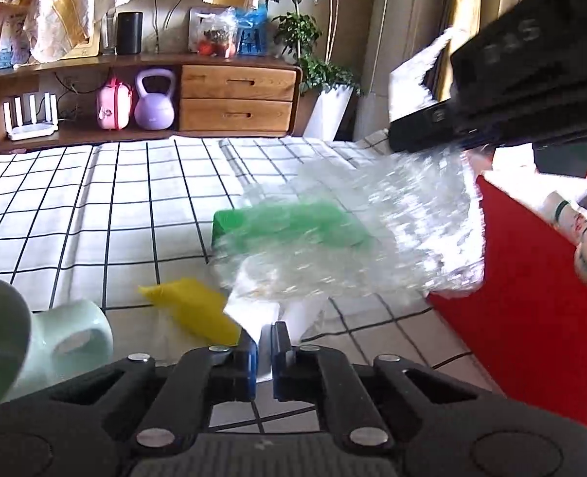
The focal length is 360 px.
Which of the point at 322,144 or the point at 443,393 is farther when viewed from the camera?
the point at 322,144

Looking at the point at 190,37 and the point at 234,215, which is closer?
the point at 234,215

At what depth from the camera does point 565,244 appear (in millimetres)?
164

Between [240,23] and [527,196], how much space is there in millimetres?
1587

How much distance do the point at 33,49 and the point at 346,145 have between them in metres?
1.577

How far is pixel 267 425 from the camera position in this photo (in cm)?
16.9

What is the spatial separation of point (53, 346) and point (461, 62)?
0.173m

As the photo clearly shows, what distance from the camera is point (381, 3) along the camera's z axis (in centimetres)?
149.8

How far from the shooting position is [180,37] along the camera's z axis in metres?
1.552

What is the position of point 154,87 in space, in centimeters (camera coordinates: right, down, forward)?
(-59.6, -66.8, 141.7)

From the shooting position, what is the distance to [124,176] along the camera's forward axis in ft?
1.215

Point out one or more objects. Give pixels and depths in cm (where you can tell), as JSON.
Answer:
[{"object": "white sheet", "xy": [262, 313]}, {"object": "bubble wrap", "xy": [388, 221]}, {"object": "green block", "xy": [286, 226]}, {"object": "red box", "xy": [559, 333], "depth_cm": 16.6}]

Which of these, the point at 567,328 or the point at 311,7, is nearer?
the point at 567,328

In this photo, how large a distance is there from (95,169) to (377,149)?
1.368 feet

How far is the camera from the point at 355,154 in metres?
0.535

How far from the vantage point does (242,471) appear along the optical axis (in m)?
0.051

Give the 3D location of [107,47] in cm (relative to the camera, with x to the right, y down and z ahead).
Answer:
(-86.9, -92.4, 140.5)

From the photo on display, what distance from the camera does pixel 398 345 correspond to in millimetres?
230
